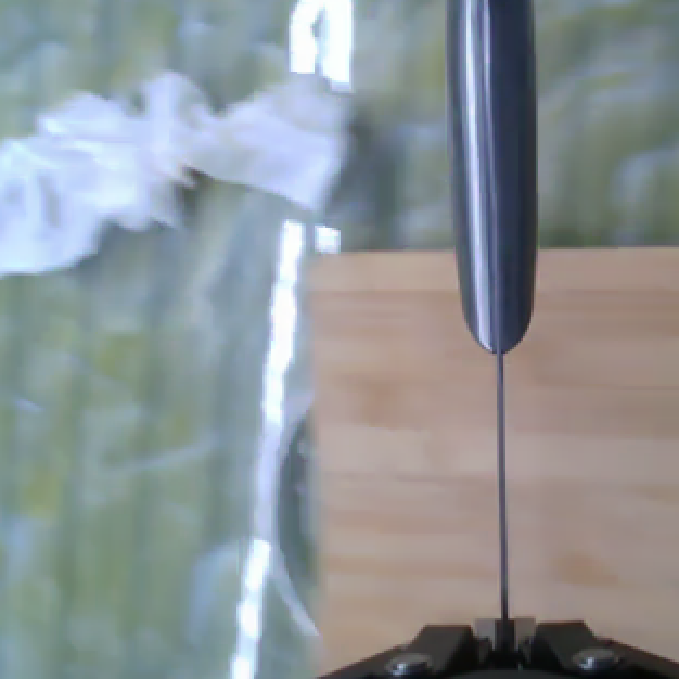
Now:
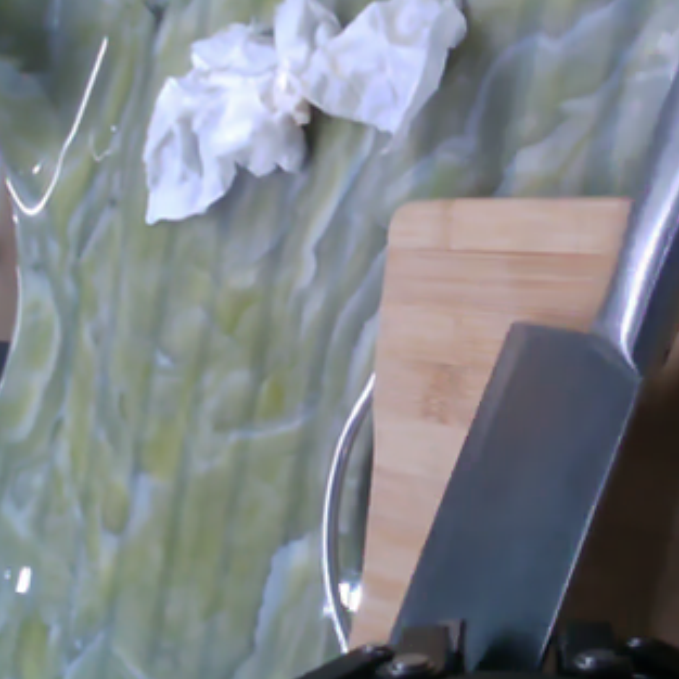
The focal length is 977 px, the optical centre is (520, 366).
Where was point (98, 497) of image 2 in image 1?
out of view
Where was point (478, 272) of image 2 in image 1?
[401, 308]
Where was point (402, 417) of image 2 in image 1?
[341, 428]
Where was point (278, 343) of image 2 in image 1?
[176, 379]
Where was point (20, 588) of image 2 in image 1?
out of view
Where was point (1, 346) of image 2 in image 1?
out of view
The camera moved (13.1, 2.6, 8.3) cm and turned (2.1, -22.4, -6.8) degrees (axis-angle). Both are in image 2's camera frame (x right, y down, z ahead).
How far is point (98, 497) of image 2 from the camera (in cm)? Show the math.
In image 1: out of view, so can't triangulate
Depth by eye ≈ 51.4 cm
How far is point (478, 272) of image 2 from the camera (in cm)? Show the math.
In image 1: (401, 308)
Lens distortion: small
With the camera's turn undone = (401, 308) rotated by (-2.1, 22.4, 6.8) degrees = (795, 352)
Shift in x = 795 - 478 = 317 px
Pixels from centre = 795 - 520 = 275 px
Depth = (focal length × move right - pixels from centre × move ahead) / shift = (977 × 13.1 - 275 × 8.3) / 317 = (12798.7 - 2282.5) / 317 = 10516.2 / 317 = 33.2 cm
